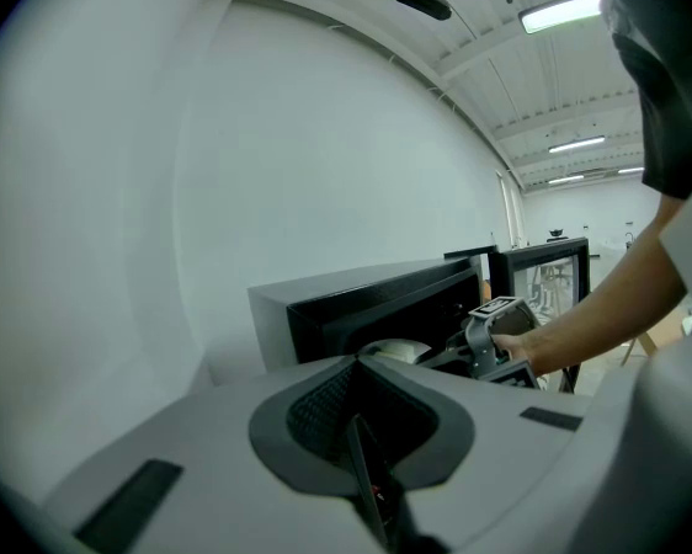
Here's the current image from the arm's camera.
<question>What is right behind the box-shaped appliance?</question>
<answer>A plain white wall</answer>
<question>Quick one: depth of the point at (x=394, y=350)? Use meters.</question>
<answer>around 0.32 m</answer>
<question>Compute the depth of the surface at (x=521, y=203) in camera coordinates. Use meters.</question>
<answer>around 3.40 m</answer>
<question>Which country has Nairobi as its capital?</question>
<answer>Kenya</answer>
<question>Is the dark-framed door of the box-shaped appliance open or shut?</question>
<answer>The door is standing open.</answer>
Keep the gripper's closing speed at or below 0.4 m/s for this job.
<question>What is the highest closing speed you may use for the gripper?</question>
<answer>The highest closing speed allowed is 0.4 m/s.</answer>
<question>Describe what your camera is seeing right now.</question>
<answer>A wide-angle view shows a gripper in front of an open, microwave-like appliance by a white wall, with a person's arm reaching in from the right holding a grey device in a bright room with ceiling lights.</answer>
